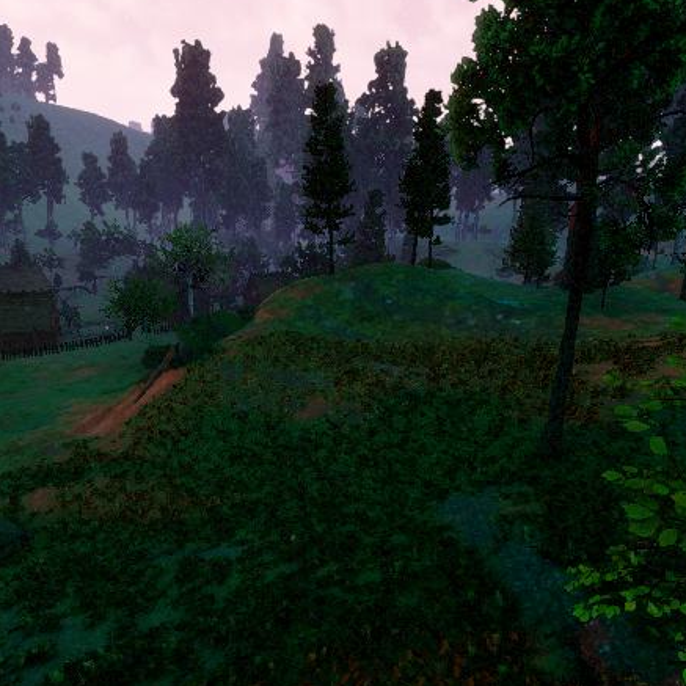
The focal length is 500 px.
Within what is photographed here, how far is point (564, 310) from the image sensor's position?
42106 mm

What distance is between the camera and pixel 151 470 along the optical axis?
90.2 ft

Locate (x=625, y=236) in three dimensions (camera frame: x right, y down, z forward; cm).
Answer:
(849, -317, 1460)

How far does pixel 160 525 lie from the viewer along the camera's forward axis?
2259cm

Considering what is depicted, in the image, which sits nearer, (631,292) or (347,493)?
(347,493)

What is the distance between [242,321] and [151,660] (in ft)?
108

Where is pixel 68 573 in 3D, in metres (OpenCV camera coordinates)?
(-10.17, 8.65, 19.21)

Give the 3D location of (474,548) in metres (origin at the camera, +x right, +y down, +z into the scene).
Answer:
(3.91, 6.06, 14.39)

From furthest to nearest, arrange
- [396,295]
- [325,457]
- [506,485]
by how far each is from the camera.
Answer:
[396,295]
[325,457]
[506,485]

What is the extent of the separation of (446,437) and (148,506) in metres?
14.6

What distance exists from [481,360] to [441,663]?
23.4 m

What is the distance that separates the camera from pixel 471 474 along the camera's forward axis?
794 inches

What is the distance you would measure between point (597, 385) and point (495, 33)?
18.1 metres

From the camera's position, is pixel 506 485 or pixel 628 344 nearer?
pixel 506 485

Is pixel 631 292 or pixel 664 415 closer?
pixel 664 415

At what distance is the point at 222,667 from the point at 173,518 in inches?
531

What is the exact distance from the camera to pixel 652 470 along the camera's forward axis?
490 centimetres

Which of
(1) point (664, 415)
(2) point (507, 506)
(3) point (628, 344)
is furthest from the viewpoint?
(3) point (628, 344)

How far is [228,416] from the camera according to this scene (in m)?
30.5

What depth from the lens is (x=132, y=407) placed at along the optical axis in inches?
1491

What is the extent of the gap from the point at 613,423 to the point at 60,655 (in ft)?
66.0

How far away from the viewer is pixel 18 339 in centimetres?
7409

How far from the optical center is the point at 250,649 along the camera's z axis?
1080cm
